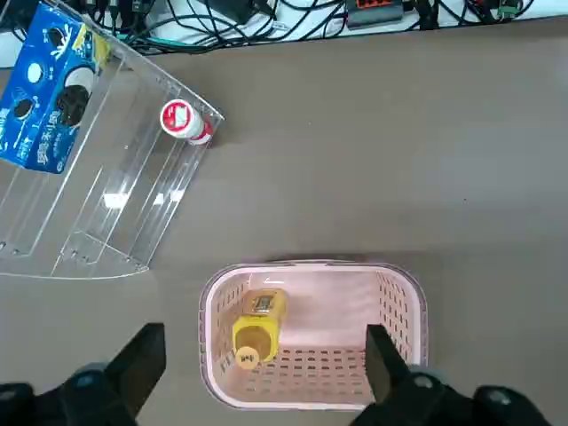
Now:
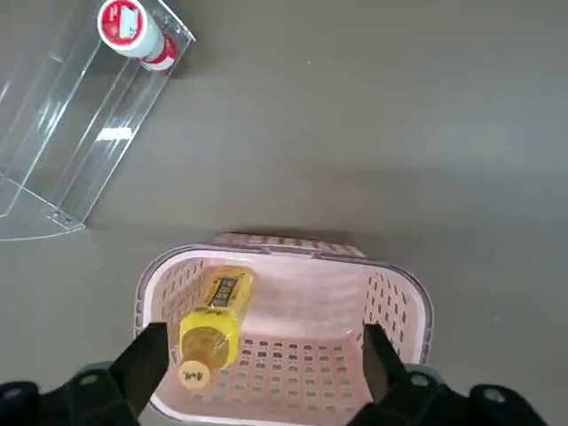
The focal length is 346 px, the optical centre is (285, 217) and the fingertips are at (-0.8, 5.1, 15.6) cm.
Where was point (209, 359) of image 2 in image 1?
[257, 347]
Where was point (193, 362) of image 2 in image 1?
[246, 347]
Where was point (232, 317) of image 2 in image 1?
[271, 320]
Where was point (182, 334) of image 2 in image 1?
[234, 332]
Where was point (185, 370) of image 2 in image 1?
[241, 354]
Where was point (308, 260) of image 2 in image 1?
[324, 267]
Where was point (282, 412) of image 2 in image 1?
[318, 397]
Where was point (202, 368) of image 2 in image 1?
[253, 352]
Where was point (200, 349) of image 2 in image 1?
[249, 340]
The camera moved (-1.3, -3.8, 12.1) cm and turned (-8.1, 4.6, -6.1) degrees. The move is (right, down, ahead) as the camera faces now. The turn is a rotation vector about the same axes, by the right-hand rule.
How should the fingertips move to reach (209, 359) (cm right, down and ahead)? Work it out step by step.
Same point in image 1: (257, 347)
Lens distortion: small
Corrected for the turn = (257, 347) rotated by (8.1, -4.6, 6.1) degrees = (220, 290)
Shift in y = 290 - 359 = -69 px
Pixels from centre = 290 - 217 = 73 px
Depth = (focal length * move down - pixels from centre * move ahead) / shift = (346 * (-3.8) - 73 * 12.1) / (-69) = (-1314.8 - 883.3) / (-69) = -2198.1 / (-69) = 31.9 cm
Right of the camera: about -7.1 cm
Down from the camera: about 13.2 cm
Offset = (right, down, depth) - fingertips = (-7.1, 13.2, 31.9) - (-0.8, 5.1, 15.6) = (-6.3, 8.1, 16.3) cm
Between the fingers? no
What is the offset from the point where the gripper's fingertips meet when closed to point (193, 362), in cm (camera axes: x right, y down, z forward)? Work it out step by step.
Same point in image 1: (246, 347)
Lens distortion: small
Corrected for the turn = (246, 347) rotated by (8.1, -4.6, 6.1) degrees = (209, 289)
Shift in y = 289 - 362 = -73 px
Pixels from centre = 289 - 217 = 72 px
Depth = (focal length * move down - pixels from centre * move ahead) / shift = (346 * (-3.8) - 72 * 12.1) / (-73) = (-1314.8 - 871.2) / (-73) = -2186 / (-73) = 29.9 cm
Right of the camera = (x - centre x) * depth / focal length = (193 - 285) * 29.9 / 346 = -8.0 cm
Down from the camera = (y - centre y) * depth / focal length = (362 - 217) * 29.9 / 346 = 12.5 cm
Offset = (right, down, depth) - fingertips = (-8.0, 12.5, 29.9) - (-0.8, 5.1, 15.6) = (-7.2, 7.4, 14.3) cm
Between the fingers? no
